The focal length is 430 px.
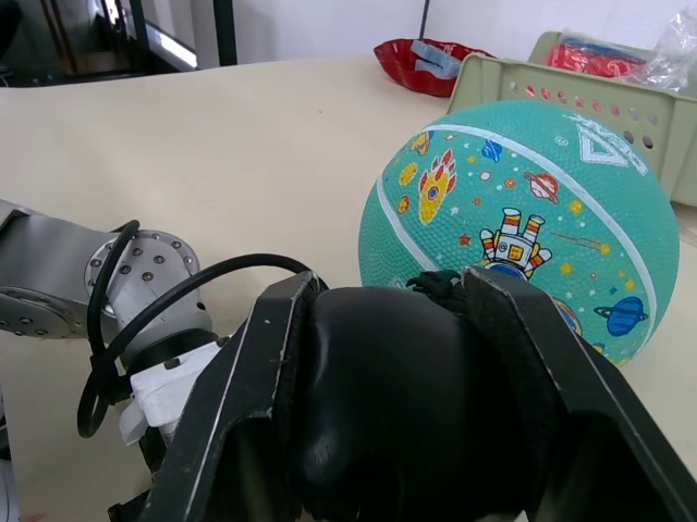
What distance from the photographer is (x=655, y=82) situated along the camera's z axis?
48.1cm

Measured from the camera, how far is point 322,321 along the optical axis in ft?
0.244

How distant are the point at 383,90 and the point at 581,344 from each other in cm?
72.8

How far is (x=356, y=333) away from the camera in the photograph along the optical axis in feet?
0.233

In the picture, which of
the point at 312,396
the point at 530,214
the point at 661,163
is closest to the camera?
the point at 312,396

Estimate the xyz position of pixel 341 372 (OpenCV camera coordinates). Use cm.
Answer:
(-0.1, 1.8, 6.6)

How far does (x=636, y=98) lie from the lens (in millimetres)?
439

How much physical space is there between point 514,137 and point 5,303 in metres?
0.260

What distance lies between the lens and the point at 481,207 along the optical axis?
18.7 centimetres

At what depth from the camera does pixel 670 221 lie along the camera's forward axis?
199mm

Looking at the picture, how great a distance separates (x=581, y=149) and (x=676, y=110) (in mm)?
331

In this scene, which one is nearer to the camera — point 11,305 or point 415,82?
point 11,305

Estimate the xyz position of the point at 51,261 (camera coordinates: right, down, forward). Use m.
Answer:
(-0.154, 0.002, 0.217)

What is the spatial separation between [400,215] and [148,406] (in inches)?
5.52

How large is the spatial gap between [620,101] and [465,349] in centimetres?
50.2

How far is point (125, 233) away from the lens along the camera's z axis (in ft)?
0.751

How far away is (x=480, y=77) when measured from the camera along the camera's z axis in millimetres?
525

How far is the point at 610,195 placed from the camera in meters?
0.182

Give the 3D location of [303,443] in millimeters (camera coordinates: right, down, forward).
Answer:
(-6, 28, 62)

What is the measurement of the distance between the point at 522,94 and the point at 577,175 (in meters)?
0.377

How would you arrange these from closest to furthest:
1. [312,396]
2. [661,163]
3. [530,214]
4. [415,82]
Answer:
[312,396] → [530,214] → [661,163] → [415,82]

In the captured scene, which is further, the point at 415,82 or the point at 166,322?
the point at 415,82

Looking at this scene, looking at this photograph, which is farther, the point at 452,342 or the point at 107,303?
the point at 107,303
